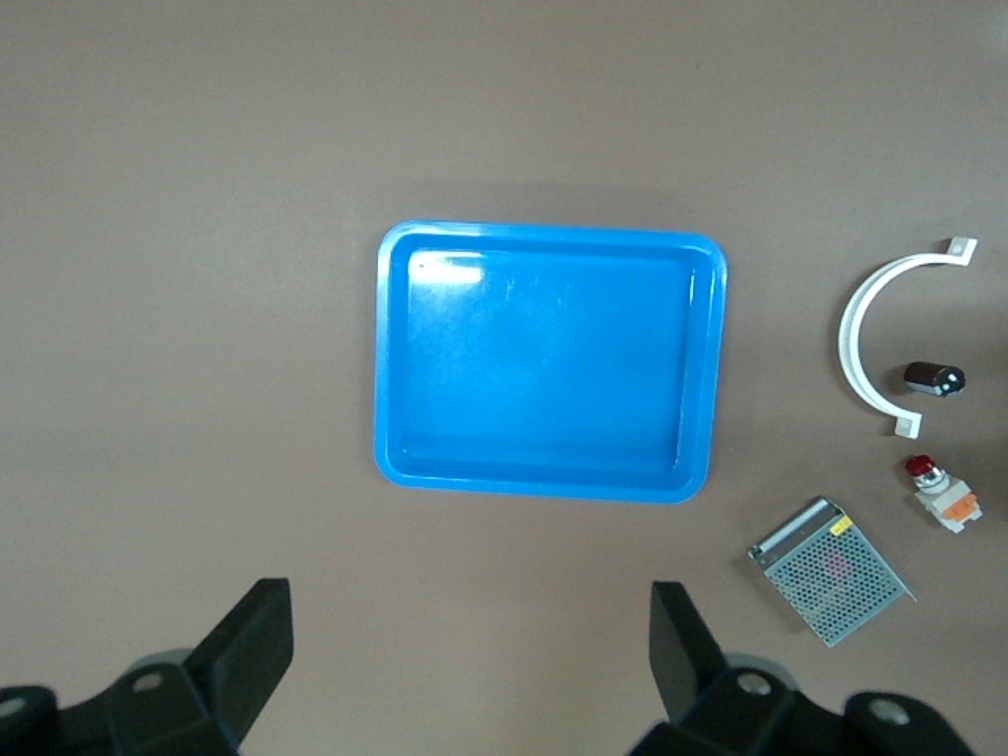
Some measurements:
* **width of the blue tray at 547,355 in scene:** 336 millimetres
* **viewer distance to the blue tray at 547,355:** 622 millimetres
